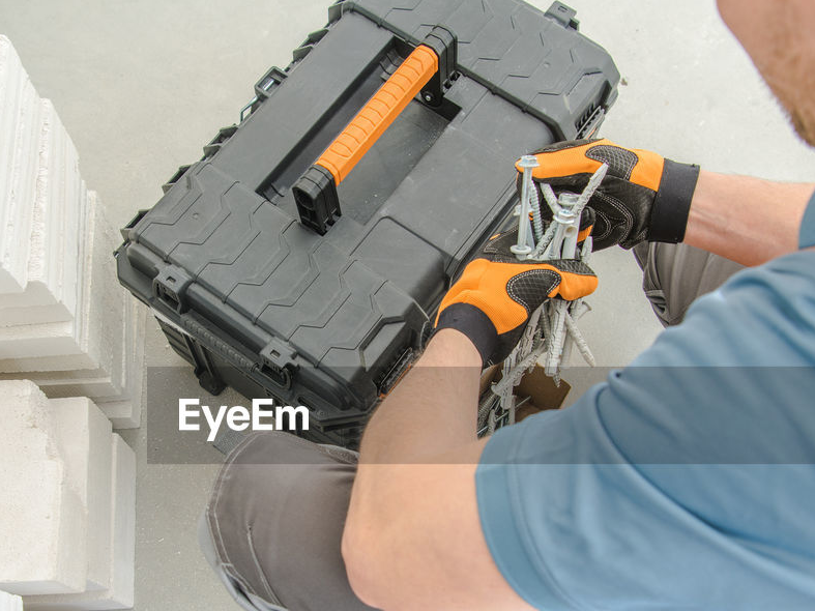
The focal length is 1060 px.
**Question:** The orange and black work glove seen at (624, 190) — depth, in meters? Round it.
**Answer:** about 1.00 m

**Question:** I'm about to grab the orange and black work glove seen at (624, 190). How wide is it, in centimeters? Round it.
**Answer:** about 10 cm

